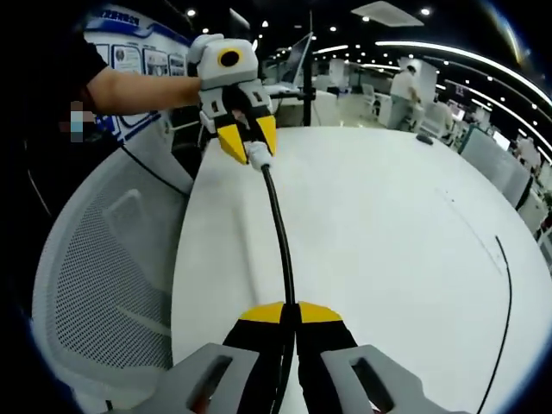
Farther one, the spot at pixel (218, 305) or the spot at pixel (199, 216)?
the spot at pixel (199, 216)
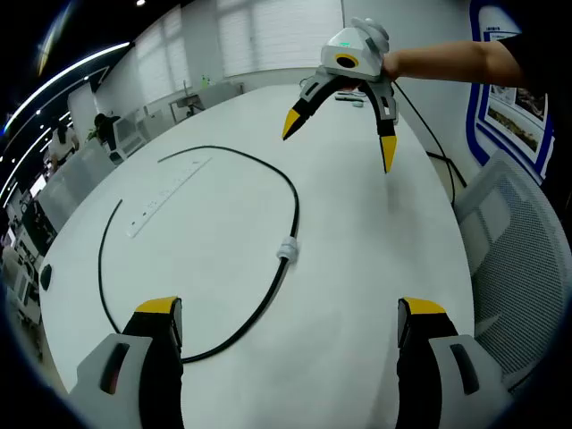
Farther one, the spot at pixel (224, 126) or the spot at pixel (336, 273)?
the spot at pixel (224, 126)
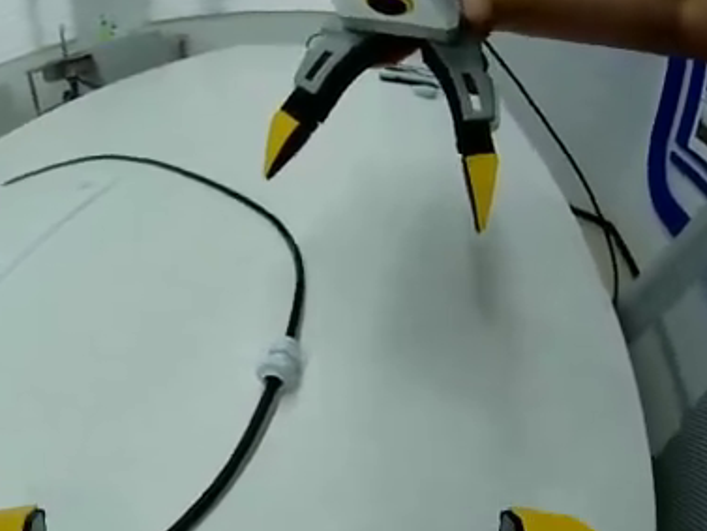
Farther one, the spot at pixel (342, 458) or the spot at pixel (229, 64)?
the spot at pixel (229, 64)
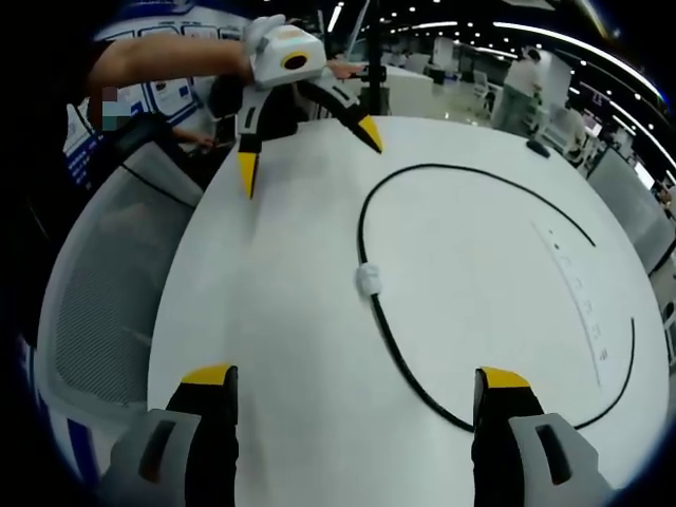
Farther one, the spot at pixel (247, 354) or the spot at pixel (363, 224)?
the spot at pixel (363, 224)
